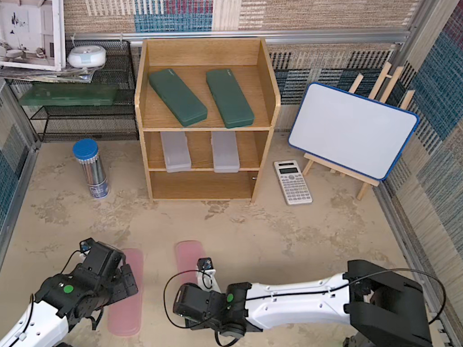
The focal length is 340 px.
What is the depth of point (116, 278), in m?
0.73
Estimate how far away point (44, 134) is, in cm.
113.7
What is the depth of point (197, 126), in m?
0.81
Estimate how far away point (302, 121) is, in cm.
103.5
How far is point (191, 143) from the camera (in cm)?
97.1
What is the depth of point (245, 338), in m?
0.81
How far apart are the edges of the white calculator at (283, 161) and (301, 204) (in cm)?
16.7
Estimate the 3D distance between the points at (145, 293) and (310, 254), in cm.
46.6
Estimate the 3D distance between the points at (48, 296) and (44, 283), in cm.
3.9
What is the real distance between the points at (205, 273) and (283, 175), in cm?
48.9
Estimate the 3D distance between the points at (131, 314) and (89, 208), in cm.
35.6
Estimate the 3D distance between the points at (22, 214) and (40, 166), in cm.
18.8
